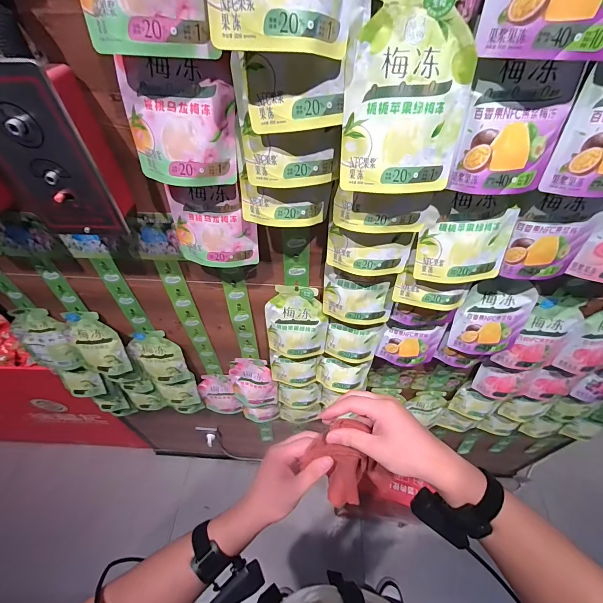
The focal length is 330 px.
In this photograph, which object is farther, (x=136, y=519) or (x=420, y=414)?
(x=136, y=519)

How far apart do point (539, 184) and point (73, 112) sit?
1.827 ft

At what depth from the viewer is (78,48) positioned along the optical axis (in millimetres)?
364

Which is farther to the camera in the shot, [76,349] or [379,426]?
[76,349]

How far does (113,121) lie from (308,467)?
1.693 feet

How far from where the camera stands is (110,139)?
43.0 cm

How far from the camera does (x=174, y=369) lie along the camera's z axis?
34.24 inches

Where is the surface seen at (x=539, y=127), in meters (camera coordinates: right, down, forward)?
(0.263, -0.192, 0.361)

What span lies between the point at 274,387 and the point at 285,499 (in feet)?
1.60

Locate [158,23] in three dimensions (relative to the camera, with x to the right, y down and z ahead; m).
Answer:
(-0.135, -0.261, 0.308)

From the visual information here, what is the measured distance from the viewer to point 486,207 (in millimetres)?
447

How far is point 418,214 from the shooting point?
444 millimetres

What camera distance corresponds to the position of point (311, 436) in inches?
18.05

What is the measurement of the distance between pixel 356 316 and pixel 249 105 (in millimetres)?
391

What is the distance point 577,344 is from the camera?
0.66m

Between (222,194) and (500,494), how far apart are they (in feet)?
1.66

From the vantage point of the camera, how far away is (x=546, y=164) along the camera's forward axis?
391 millimetres

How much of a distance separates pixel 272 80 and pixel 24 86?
0.26 metres

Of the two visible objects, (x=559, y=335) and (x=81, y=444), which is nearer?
(x=559, y=335)

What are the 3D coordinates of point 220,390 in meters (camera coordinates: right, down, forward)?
(-0.240, 0.266, 0.975)

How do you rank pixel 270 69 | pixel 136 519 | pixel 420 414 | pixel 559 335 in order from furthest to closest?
pixel 136 519 > pixel 420 414 > pixel 559 335 > pixel 270 69

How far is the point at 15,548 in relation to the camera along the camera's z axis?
1.54m

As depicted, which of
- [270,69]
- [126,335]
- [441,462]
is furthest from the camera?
[126,335]
